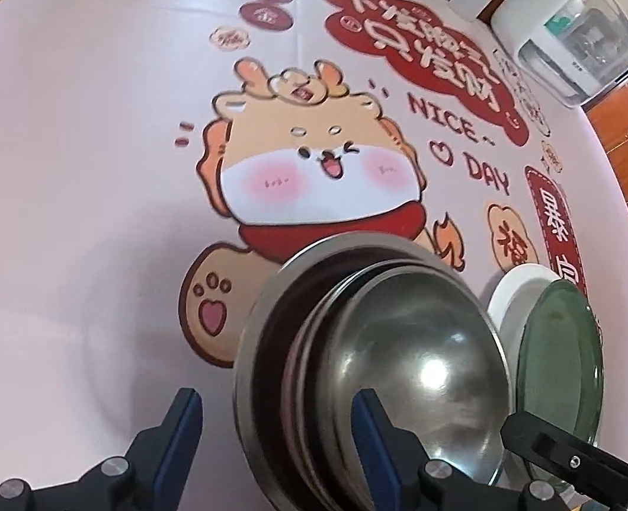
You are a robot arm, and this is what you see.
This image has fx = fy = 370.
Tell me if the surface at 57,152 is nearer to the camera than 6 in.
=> nope
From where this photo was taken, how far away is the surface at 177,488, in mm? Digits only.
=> 74
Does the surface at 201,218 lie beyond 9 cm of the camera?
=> yep
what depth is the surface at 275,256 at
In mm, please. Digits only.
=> 213
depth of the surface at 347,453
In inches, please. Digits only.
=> 4.5
